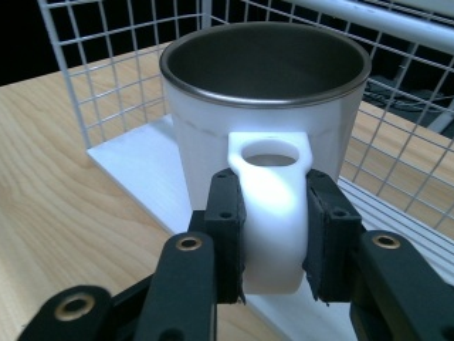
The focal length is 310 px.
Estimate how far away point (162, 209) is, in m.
0.25
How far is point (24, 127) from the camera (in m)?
0.33
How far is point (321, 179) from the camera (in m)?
0.09
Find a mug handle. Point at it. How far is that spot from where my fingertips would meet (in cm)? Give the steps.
Where the fingertips would meet: at (266, 188), depth ≈ 11.2 cm
Mug handle: at (270, 159), depth ≈ 11.1 cm
Ahead = object depth − fingertip depth = 11.1 − 11.2 = -0.1 cm
Right of the fingertips ≈ 0.1 cm
Down from the fingertips ≈ -1.0 cm
Total distance = √(ahead² + right² + down²) = √((-0.1)² + 0.1² + (-1.0)²) = 1.0 cm
